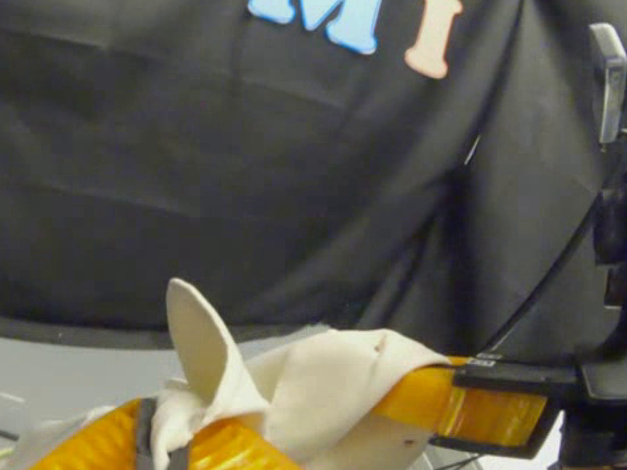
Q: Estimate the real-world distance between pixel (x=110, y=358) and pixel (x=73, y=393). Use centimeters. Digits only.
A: 19.1
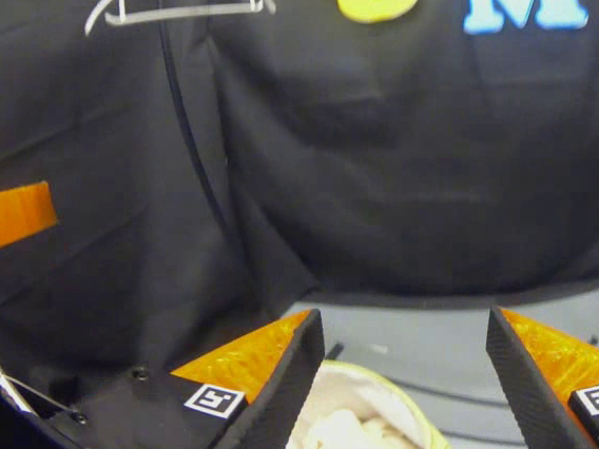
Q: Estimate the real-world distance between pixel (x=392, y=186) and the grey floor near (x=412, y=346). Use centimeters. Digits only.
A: 63.7
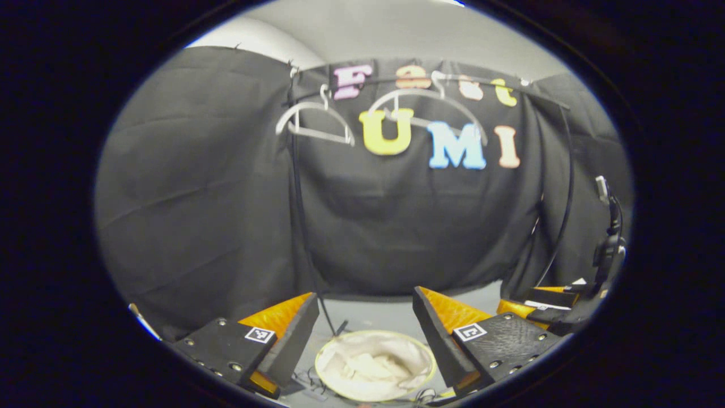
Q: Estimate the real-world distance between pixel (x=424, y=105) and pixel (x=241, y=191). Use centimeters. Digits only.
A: 121.8
